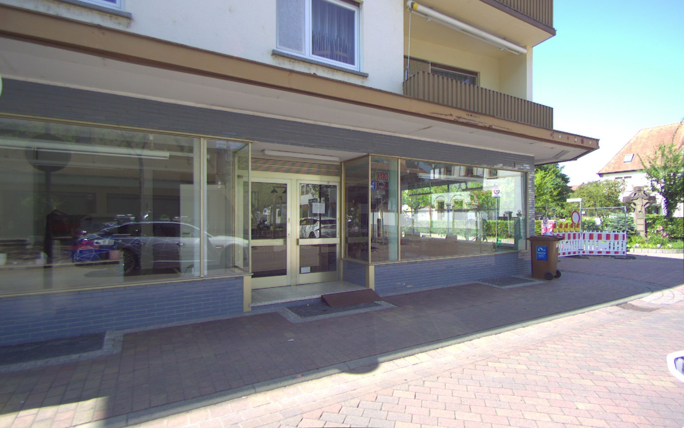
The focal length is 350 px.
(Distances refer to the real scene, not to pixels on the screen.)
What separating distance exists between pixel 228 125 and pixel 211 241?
2.61 m

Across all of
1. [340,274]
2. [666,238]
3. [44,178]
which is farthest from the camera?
[666,238]

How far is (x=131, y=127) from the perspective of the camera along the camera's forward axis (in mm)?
4853

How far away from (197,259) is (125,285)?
795 centimetres

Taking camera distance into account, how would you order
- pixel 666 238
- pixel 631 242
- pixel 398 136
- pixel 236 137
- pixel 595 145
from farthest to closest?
pixel 666 238 → pixel 631 242 → pixel 595 145 → pixel 398 136 → pixel 236 137

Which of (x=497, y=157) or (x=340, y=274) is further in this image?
(x=497, y=157)

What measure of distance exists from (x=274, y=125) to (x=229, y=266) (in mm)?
2636

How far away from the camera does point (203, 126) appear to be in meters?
5.33

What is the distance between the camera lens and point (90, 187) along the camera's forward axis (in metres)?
11.2

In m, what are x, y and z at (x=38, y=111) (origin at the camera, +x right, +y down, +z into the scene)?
(-3.77, -1.25, 4.32)

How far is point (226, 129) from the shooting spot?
18.1 ft

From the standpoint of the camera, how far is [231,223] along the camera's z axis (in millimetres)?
6415

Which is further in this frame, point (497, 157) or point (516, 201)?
point (516, 201)

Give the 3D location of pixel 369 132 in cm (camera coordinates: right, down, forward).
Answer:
(49, -158, 689)

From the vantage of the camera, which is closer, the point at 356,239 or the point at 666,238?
the point at 356,239

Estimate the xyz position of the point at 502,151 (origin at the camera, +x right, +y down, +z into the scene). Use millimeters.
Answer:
(4083, -1612, 9055)

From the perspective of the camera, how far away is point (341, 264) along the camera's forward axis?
25.4ft

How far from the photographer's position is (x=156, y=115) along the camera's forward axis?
5016mm

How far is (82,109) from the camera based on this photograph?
180 inches

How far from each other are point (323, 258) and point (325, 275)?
1.50m

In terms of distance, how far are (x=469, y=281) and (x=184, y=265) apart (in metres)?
5.89

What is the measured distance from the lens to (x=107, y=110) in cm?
470

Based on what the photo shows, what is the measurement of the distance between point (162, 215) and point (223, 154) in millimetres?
6606
